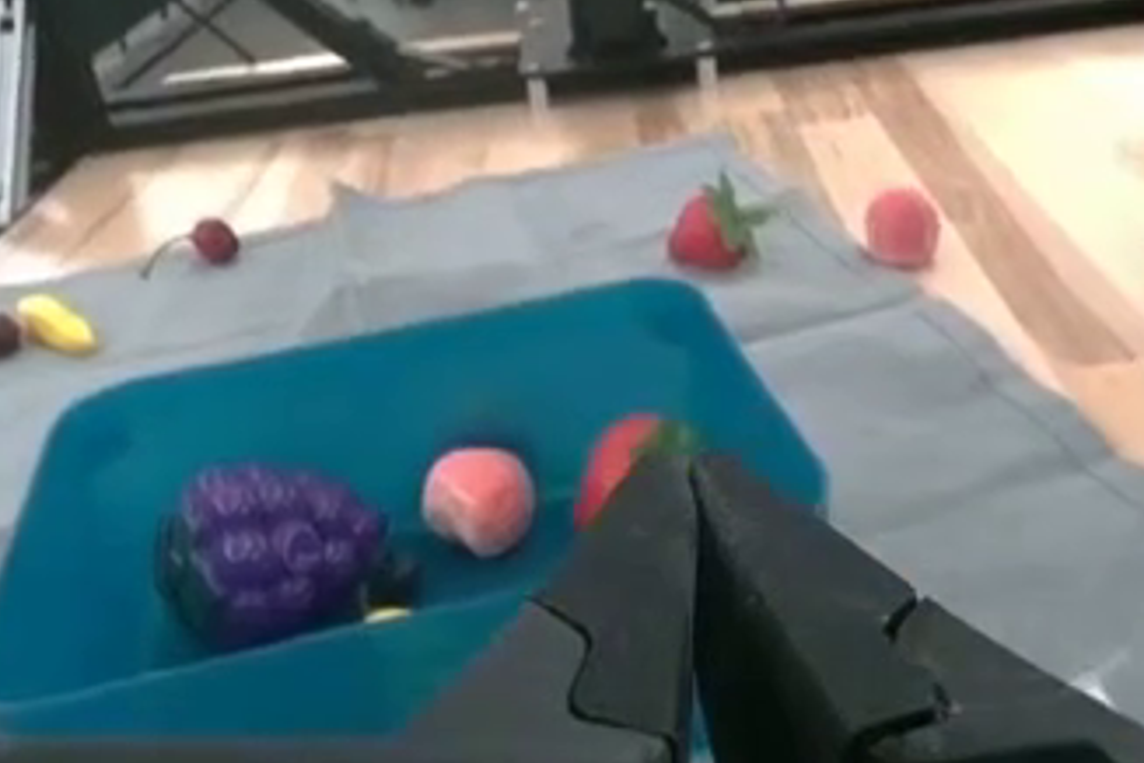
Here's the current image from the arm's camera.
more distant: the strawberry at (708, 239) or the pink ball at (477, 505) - the strawberry
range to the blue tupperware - 14 in
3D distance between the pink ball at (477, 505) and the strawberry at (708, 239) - 8 in
